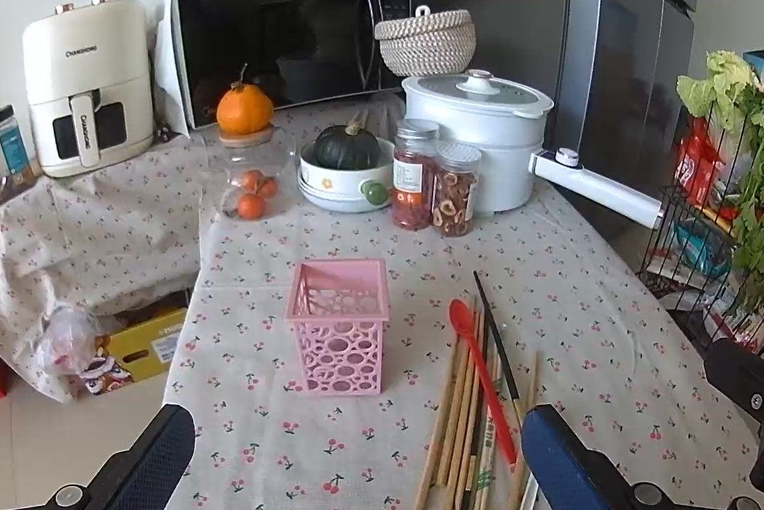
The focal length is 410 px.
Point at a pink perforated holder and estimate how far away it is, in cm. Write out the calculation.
Position in the image: (337, 302)
Edge pixels: (336, 260), (339, 395)
Size in pixels = sqrt((339 - 336)**2 + (395 - 260)**2) = 135 px
Physical size ~ 12.0 cm
Distance from the camera = focal length * physical size / size in pixels = 410 * 12.0 / 135 = 36.4 cm
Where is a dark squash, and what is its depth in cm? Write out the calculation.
Position in the image: (345, 149)
Edge pixels: (313, 146), (380, 146)
Size in pixels = 380 - 313 = 67 px
Physical size ~ 10.1 cm
Distance from the camera = focal length * physical size / size in pixels = 410 * 10.1 / 67 = 61.8 cm
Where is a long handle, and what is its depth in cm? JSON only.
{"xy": [503, 437], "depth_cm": 31.7}
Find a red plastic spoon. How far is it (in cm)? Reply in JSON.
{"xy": [459, 314], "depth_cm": 42.3}
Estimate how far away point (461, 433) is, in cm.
32.1
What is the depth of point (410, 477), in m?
0.298
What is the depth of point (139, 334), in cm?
68.1
